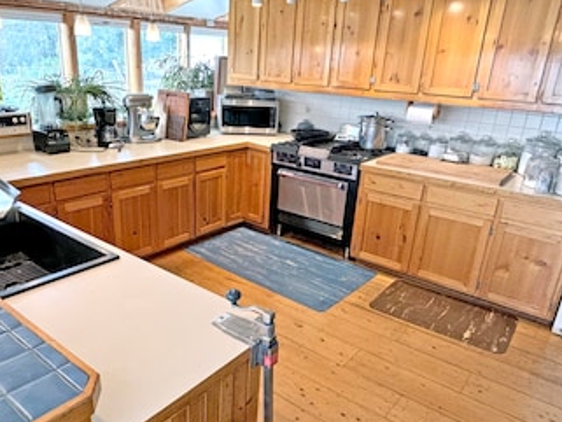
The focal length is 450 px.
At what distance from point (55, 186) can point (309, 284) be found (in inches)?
75.3

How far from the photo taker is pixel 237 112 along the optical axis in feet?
14.5

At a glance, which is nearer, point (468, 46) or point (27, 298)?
point (27, 298)

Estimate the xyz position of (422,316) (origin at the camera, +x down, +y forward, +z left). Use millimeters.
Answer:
(737, 3115, -963)

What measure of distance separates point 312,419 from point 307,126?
2931 mm

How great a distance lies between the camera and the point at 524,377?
257 centimetres

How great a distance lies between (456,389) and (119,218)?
245cm

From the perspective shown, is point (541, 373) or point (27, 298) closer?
point (27, 298)

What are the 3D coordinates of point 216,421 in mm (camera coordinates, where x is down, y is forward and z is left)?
(581, 1186, 182)

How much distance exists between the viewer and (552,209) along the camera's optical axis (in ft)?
9.48

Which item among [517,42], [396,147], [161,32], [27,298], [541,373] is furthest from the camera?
[161,32]

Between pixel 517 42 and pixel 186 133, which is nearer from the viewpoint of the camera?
pixel 517 42

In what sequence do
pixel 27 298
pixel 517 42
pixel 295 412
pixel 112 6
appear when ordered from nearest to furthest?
1. pixel 27 298
2. pixel 295 412
3. pixel 517 42
4. pixel 112 6

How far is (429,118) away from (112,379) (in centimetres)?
331

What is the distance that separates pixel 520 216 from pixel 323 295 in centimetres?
140

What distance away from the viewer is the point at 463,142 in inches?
147

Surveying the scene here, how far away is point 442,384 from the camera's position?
8.04ft

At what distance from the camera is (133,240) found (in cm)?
335

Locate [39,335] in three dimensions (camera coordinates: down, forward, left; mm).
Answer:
(262, 888, 509)

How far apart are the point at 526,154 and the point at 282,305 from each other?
2.05 meters

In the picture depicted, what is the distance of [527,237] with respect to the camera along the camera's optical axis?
3008 mm

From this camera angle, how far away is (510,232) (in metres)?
3.06

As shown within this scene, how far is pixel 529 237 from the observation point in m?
3.00
